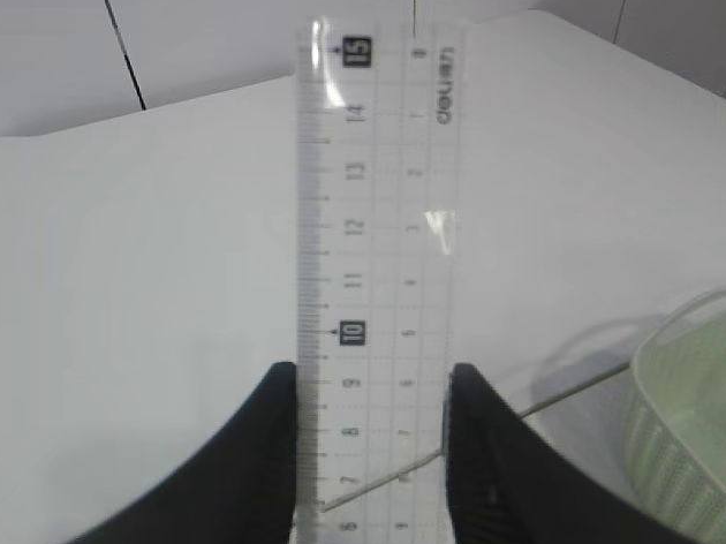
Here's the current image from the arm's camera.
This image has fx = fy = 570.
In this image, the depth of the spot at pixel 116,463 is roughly 37.3 cm.
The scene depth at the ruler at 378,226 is 11.0 cm.
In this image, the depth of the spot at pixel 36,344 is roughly 45.0 cm.
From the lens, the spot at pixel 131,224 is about 55.0 cm away.
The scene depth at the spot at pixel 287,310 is 46.0 cm.
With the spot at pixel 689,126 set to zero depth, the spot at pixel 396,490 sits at -49.8 cm.
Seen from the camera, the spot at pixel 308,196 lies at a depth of 10.9 cm.
